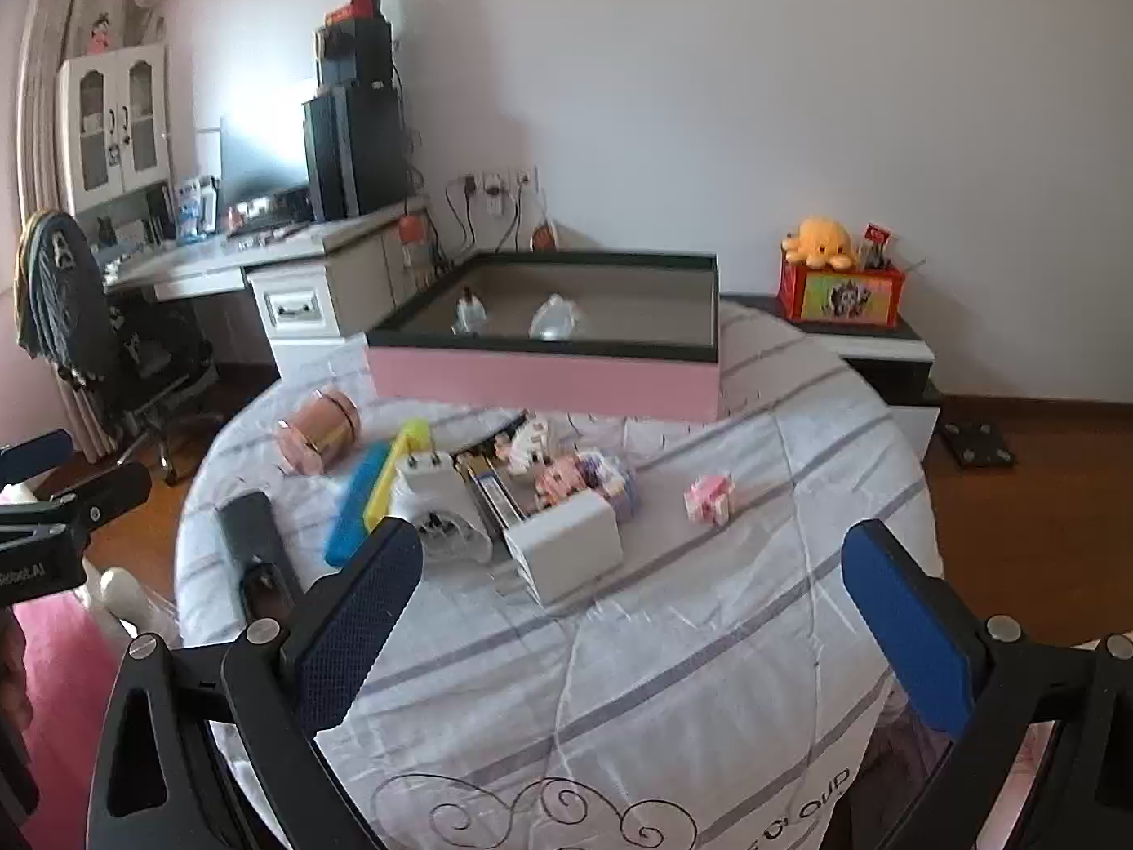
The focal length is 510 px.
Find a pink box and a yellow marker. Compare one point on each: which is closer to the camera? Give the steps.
Pink box: at (639, 354), depth ~ 33.5 cm
Yellow marker: at (413, 439), depth ~ 30.1 cm
Comparison: 30.1 < 33.5
Closer: yellow marker
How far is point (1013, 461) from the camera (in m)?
1.289
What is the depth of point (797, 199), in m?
1.327
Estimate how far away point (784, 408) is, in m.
0.362
